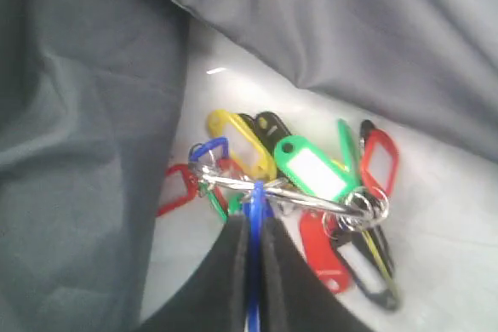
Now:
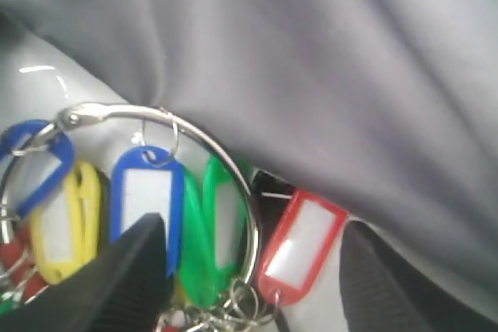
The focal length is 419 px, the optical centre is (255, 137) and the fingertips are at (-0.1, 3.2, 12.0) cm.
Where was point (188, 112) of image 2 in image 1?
[323, 84]
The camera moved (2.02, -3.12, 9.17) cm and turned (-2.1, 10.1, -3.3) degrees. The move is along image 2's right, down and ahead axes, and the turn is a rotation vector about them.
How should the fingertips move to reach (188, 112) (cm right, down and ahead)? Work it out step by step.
Match in image 1: (323, 84)
Lens distortion: small
Corrected for the turn = (323, 84) rotated by (2.1, -10.1, 3.3) degrees = (252, 71)
Disparity in x = 252 - 188 = 64 px
Pixels from centre = 252 - 255 = -3 px
Depth = (focal length × move right - pixels from centre × move ahead) / disparity = (419 × 2.02 - (-3) × 9.17) / 64 = (846.38 - (-27.51)) / 64 = 873.89 / 64 = 13.7 cm
Right of the camera = (x - centre x) × depth / focal length = (188 - 255) × 13.7 / 419 = -2.2 cm
Down from the camera = (y - centre y) × depth / focal length = (112 - 137) × 13.7 / 419 = -0.8 cm
Offset = (right, down, depth) - fingertips = (-2.2, -0.8, 13.7) - (-0.1, 3.2, 12.0) = (-2.1, -4.0, 1.7) cm
Between the fingers? no
